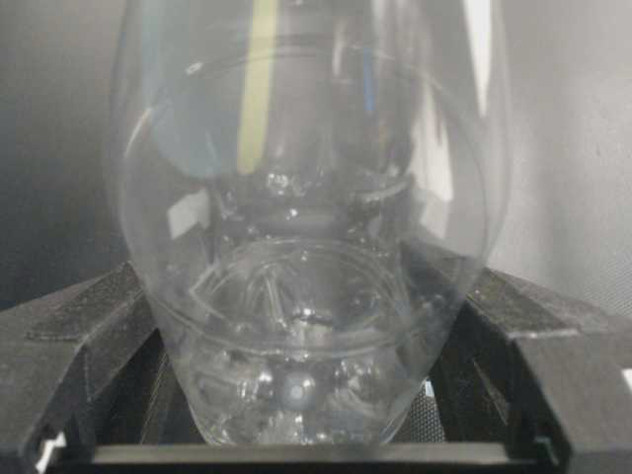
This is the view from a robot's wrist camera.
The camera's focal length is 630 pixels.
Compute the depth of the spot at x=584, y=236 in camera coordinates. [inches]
The camera is 7.6 inches from the spot at x=584, y=236.
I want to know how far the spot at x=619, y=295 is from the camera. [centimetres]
18.7 centimetres.
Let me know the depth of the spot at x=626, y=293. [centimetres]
It's roughly 18.7 centimetres from the lens.
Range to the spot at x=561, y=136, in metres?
Around 0.201 metres.
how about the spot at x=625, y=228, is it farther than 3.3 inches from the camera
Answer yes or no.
yes
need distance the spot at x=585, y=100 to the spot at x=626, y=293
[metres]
My estimate is 0.064 metres.
